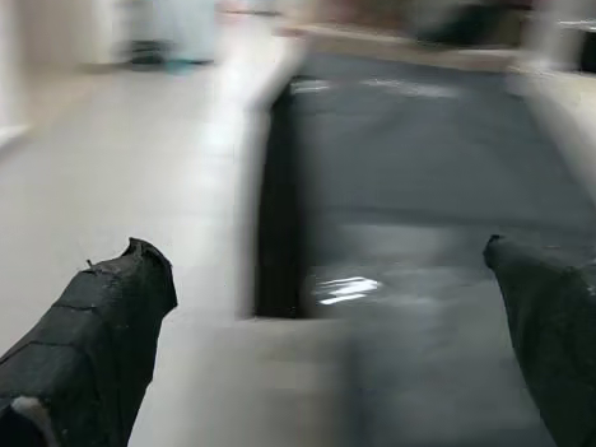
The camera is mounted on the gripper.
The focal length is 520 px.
Along the viewing direction, how far away is the spot at (539, 184) (cm)? Digits only.
Answer:
39.0
At what distance from the camera does the spot at (549, 276) appear (cm)? Digits only.
Answer:
8.4
quick q: the spot at (385, 49) farther from cam than the spot at (359, 381)?
Answer:
Yes
what is distance of the spot at (284, 121) to the camera
Use cm. Digits only.
Answer:
82.1
The spot at (315, 42) is it farther from camera than the spot at (559, 439)?
Answer:
Yes
